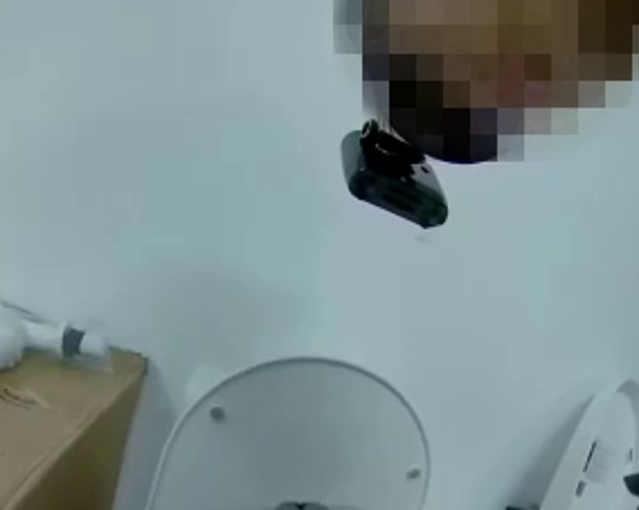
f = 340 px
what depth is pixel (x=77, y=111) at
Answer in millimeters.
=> Around 506 millimeters.
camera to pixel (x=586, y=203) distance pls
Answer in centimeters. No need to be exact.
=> Roughly 69 centimeters.
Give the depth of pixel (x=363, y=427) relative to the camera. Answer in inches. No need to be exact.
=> Its depth is about 15 inches.
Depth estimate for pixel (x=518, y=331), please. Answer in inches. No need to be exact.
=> Somewhere near 26 inches.
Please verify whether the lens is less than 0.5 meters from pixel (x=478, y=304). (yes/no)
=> No.
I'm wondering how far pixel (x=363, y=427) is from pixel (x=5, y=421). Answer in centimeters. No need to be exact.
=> Just about 41 centimeters.
